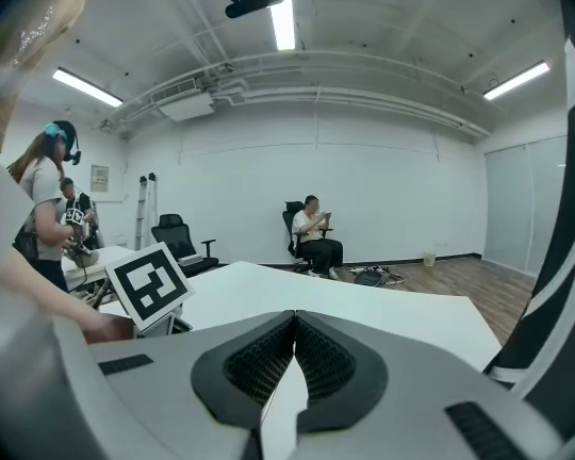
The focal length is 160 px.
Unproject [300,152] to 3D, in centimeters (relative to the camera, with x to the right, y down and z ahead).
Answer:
(20.4, -124.6, 242.4)

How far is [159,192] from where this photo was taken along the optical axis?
2.683m

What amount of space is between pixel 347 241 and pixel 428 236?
5.481ft

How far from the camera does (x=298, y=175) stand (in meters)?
2.468

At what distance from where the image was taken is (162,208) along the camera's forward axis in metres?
2.710

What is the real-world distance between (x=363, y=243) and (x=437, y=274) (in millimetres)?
1334

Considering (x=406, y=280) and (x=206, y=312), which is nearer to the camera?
(x=206, y=312)

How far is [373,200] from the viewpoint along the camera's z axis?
7.943 feet

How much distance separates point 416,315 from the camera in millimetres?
293

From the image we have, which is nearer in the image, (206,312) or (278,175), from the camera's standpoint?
(206,312)

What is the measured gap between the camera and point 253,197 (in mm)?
2560

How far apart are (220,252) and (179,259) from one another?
1.080m

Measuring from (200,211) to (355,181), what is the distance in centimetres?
268.0

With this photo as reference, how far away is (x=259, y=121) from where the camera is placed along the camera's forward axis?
2.412 meters

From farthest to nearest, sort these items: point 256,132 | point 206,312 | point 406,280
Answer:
point 256,132 > point 406,280 > point 206,312

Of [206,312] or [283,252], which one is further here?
[283,252]

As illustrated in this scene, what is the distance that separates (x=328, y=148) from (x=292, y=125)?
2.374 ft

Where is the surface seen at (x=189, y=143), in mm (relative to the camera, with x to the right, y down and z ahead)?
(-1850, -1601, 2538)

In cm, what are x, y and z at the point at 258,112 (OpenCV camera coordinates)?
(-53.1, -202.6, 239.3)

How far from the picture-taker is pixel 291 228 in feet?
7.440

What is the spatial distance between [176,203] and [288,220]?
2.161 metres

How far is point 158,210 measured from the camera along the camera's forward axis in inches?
107.22

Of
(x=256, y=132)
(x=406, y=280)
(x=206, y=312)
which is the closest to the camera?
(x=206, y=312)
